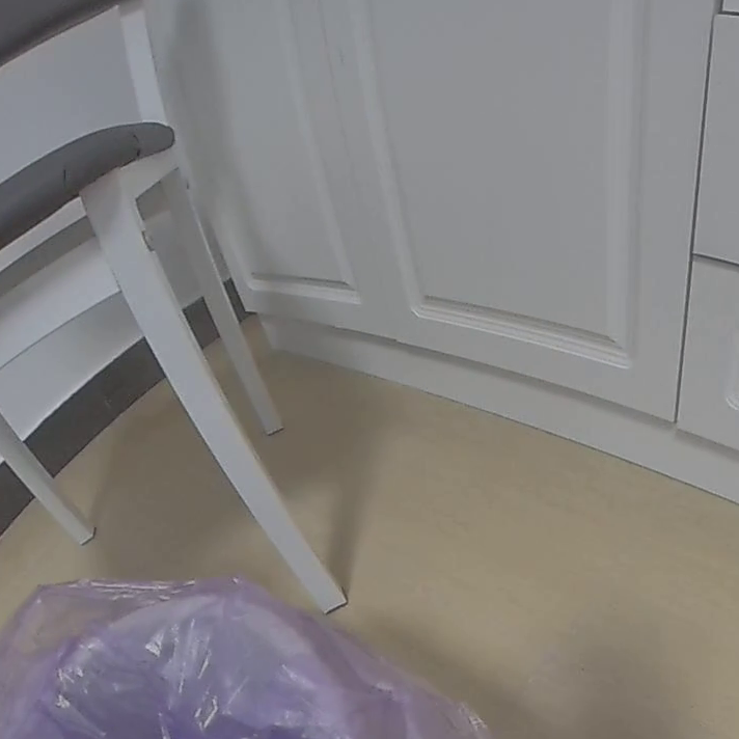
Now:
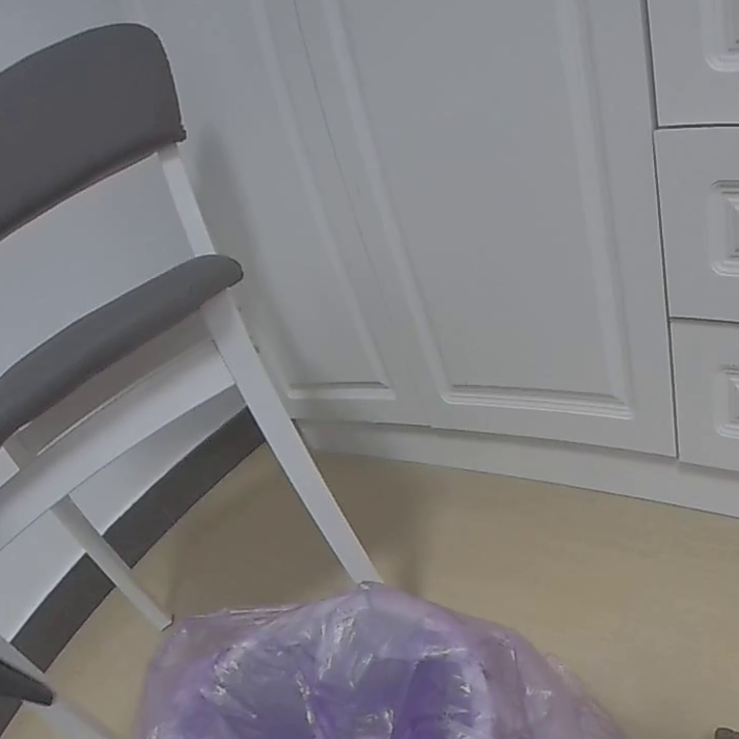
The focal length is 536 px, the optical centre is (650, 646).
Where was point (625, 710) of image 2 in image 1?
[566, 723]
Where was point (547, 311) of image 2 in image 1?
[542, 223]
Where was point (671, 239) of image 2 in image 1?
[710, 156]
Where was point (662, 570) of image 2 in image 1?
[636, 553]
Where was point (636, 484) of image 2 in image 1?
[622, 442]
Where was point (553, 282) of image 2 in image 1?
[554, 189]
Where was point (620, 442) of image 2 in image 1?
[609, 393]
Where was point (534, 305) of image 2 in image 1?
[527, 214]
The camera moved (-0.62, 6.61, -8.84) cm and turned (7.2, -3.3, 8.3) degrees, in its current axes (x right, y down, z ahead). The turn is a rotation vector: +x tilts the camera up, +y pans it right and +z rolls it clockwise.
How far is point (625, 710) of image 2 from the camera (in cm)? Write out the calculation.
In image 1: (566, 723)
Lens distortion: small
With the camera's turn undone = (566, 723) rotated by (-7.2, 3.3, -8.3) degrees = (613, 802)
Parallax in y = 802 - 710 = 92 px
Pixels from centre = 802 - 646 = 156 px
Depth = (focal length * move down - pixels from centre * move ahead) / parallax = (536 * 6.61 - 156 * (-8.84)) / 92 = (3542.96 - (-1379.04)) / 92 = 4922 / 92 = 53.5 cm
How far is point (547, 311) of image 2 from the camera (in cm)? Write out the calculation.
In image 1: (542, 223)
Lens distortion: too large to triangulate
Depth: about 53.6 cm
